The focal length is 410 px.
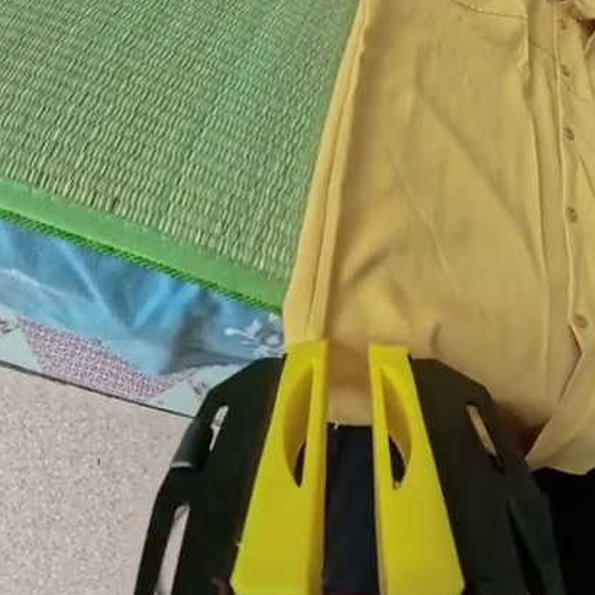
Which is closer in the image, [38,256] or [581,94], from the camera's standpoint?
[38,256]

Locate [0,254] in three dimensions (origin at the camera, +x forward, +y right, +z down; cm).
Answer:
(18.5, -15.7, -2.8)

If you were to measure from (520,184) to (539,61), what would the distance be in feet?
0.621

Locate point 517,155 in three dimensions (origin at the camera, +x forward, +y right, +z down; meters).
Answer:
(0.329, 0.196, -0.136)

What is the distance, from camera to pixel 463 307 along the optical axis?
0.893 feet

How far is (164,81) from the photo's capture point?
8.09 inches

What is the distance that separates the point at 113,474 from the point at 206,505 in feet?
2.422

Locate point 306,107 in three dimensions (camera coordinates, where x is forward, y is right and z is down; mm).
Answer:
(240, 3, -117)

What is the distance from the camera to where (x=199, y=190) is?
20.3 cm

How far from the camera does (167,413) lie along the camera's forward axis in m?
0.710

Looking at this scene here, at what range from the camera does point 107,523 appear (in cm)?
65.6

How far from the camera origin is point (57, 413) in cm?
65.1

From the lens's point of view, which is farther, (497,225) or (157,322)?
(497,225)

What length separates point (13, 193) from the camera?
6.53 inches

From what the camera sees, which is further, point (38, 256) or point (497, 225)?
point (497, 225)

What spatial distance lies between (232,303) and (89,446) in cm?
63.1

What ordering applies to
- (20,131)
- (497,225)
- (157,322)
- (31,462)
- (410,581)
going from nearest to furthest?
(410,581), (20,131), (157,322), (497,225), (31,462)

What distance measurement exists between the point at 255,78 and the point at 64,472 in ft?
2.392

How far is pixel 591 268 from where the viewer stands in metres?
0.362

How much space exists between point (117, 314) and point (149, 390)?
1.720ft

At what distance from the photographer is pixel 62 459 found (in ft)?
2.117

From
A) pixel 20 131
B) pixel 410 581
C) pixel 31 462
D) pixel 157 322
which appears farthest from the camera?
pixel 31 462

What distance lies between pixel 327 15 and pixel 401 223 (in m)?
0.166
